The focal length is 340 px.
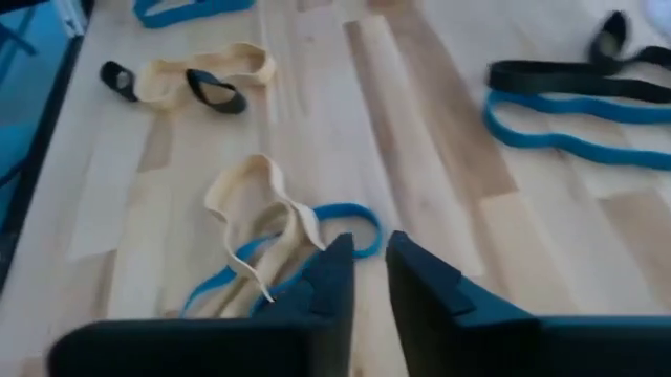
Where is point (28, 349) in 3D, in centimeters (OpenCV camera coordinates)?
(-22.1, 11.4, 23.8)

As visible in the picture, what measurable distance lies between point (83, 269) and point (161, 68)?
0.213m

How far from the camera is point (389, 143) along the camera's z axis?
27.4 centimetres

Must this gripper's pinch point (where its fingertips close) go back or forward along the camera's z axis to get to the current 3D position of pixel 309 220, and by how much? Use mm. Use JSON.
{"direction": "forward", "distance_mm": 121}

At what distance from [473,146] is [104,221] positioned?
30.6 centimetres

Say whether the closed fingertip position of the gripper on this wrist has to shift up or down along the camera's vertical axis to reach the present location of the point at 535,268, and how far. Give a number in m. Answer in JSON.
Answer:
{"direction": "down", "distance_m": 0.032}

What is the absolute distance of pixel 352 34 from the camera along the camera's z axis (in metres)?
0.345

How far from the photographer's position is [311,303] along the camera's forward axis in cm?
6.2

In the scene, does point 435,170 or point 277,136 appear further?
point 277,136

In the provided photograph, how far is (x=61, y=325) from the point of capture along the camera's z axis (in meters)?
0.243

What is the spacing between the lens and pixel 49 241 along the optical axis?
0.919ft

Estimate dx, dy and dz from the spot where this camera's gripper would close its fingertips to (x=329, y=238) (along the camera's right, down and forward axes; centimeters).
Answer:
(-1.9, 1.7, 13.3)

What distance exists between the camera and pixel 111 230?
0.276 meters

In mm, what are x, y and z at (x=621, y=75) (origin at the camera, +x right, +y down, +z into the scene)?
(222, -89, 268)

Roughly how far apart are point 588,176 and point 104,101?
44.8cm

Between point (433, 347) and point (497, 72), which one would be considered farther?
point (497, 72)

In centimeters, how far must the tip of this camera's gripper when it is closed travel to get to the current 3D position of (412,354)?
3.7

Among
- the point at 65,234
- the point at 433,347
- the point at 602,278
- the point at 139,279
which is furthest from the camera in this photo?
the point at 65,234

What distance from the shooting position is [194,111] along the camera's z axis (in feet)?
1.074

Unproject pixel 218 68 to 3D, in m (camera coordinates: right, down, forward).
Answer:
(-0.129, -0.125, 0.353)

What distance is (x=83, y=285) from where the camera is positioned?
0.256 m

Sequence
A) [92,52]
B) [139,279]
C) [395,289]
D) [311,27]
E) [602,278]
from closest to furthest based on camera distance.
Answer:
[395,289]
[602,278]
[139,279]
[311,27]
[92,52]

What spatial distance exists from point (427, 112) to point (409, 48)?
0.262 ft

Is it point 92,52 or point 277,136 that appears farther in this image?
point 92,52

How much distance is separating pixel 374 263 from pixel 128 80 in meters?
0.314

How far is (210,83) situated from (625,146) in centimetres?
33.3

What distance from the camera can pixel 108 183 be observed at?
0.300m
